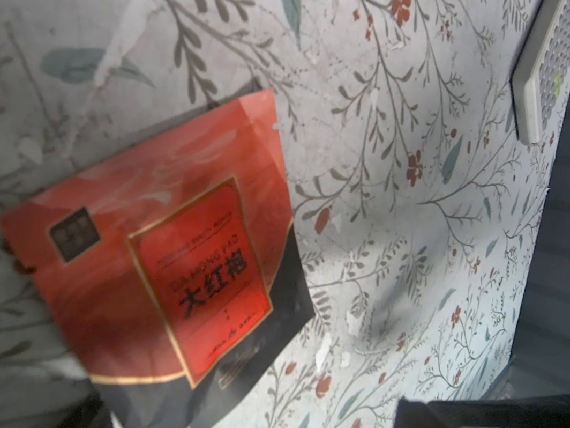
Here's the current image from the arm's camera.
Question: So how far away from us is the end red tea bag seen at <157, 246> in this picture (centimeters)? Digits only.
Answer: 9.5

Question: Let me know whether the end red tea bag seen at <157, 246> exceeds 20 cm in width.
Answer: No.

